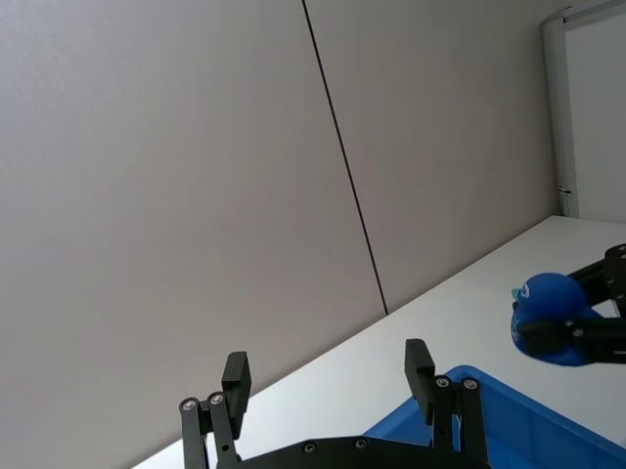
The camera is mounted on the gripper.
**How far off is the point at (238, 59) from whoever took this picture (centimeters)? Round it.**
45 cm

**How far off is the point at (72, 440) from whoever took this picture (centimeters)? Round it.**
42 cm

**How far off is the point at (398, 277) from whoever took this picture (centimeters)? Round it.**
61 cm

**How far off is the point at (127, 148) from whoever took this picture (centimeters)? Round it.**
41 cm

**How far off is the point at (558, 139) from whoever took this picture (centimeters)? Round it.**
70 cm

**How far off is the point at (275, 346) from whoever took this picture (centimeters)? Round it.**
53 cm

